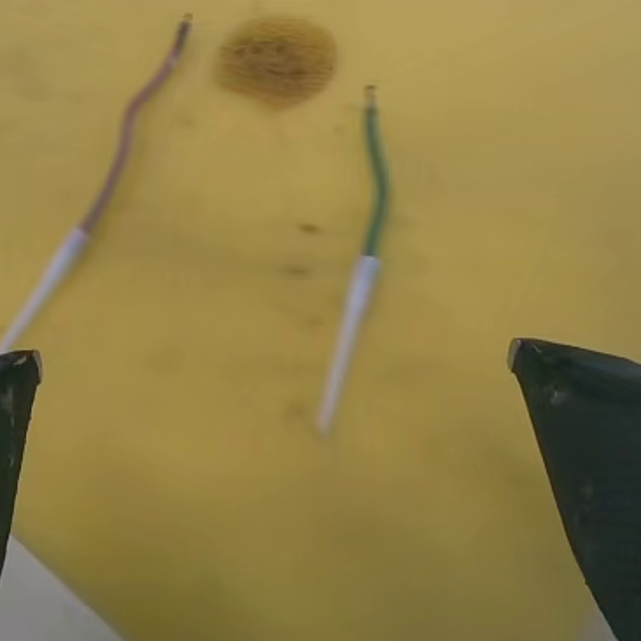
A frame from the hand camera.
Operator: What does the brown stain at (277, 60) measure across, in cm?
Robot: Width-wise, the brown stain at (277, 60) comes in at 3.7 cm.
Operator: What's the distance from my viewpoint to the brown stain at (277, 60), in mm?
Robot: The z-distance from the camera to the brown stain at (277, 60) is 218 mm.
